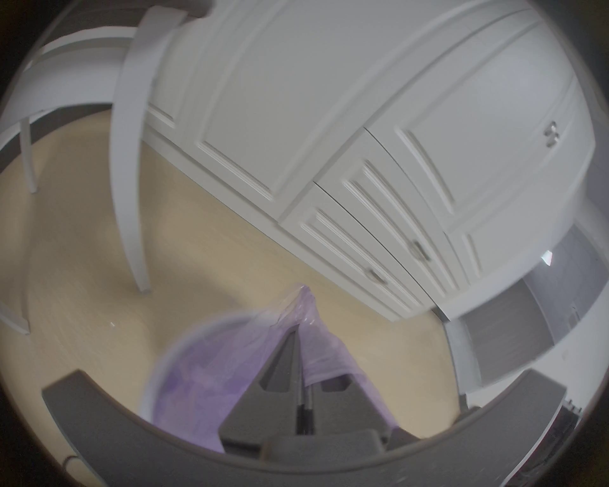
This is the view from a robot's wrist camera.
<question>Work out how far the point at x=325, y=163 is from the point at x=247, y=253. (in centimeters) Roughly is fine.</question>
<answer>34 centimeters</answer>
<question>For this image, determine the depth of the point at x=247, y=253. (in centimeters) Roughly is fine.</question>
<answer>48 centimeters</answer>
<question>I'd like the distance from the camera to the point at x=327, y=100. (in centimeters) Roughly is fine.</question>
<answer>29 centimeters</answer>
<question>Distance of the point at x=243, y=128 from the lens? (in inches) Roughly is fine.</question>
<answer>14 inches</answer>
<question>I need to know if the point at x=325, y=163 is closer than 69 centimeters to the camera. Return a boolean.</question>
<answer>true</answer>
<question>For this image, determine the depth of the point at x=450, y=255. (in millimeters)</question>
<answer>459 millimeters</answer>
